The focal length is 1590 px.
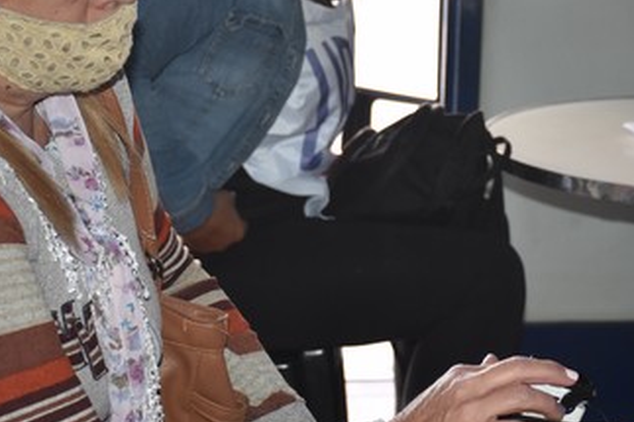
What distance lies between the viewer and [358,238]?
273 cm

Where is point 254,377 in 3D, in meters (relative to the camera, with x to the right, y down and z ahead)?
(-0.07, 0.19, 1.83)

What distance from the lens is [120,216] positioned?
172 centimetres

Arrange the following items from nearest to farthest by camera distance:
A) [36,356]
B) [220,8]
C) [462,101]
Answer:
[36,356]
[220,8]
[462,101]

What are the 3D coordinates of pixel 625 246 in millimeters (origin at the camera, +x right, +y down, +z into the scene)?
(726, 83, 3725)

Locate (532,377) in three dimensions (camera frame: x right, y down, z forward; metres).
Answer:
(0.19, 0.15, 1.43)

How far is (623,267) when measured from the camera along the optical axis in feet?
12.3

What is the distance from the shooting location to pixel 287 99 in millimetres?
2699

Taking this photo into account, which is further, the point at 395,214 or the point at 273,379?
the point at 395,214

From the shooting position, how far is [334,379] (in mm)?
2769

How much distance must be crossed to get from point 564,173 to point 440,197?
32 cm

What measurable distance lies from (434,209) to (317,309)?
33cm

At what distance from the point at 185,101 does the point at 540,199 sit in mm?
1326

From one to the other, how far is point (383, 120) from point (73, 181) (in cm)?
243

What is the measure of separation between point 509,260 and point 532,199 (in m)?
0.86

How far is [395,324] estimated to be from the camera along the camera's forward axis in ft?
9.03

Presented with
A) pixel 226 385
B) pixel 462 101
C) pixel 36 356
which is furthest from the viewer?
pixel 462 101

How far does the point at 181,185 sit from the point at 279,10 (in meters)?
0.33

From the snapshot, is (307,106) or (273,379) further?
(307,106)

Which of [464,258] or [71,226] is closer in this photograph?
[71,226]

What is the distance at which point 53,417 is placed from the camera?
1384mm

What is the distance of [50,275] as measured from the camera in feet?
5.02

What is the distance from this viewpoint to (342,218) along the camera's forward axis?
2.81m
